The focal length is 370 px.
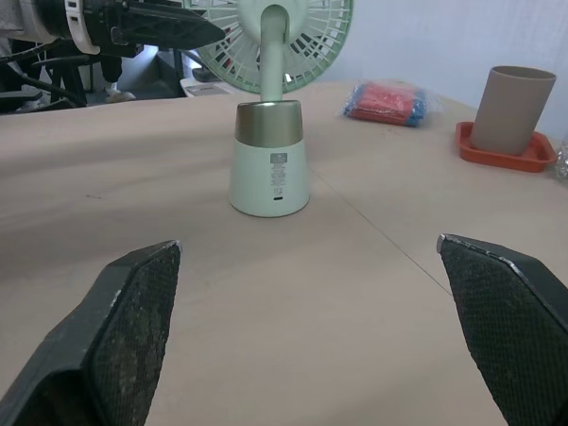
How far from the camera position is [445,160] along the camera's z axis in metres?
0.466

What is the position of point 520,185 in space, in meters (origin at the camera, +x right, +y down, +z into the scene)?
(0.265, -0.031, 0.414)

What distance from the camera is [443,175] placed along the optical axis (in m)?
0.430

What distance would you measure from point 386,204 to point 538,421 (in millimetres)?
314

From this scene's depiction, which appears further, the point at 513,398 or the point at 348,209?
the point at 348,209

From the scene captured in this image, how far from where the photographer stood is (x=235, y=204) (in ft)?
1.158

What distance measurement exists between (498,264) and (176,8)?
28.6 centimetres

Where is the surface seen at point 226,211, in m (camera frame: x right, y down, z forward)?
(-0.055, -0.001, 0.352)

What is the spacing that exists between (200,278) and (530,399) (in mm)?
233

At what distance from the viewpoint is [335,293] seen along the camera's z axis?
0.859ft

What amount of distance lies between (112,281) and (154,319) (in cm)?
1.5

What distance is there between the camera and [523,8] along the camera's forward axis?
26.11 inches

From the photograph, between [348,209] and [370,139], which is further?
[370,139]

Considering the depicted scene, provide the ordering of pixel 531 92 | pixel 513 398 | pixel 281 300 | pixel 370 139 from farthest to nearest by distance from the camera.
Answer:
pixel 370 139
pixel 531 92
pixel 281 300
pixel 513 398

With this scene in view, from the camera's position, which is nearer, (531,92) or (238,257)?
(238,257)

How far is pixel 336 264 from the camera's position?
290 millimetres

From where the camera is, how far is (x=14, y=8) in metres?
0.268

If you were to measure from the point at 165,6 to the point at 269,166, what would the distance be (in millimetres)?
145

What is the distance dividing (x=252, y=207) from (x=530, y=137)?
1.181ft

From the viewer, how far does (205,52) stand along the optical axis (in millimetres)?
301

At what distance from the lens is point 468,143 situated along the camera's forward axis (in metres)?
0.499

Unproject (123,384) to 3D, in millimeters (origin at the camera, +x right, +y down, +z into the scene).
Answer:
(-28, 30, 64)

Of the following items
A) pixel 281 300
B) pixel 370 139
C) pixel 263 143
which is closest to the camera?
pixel 281 300
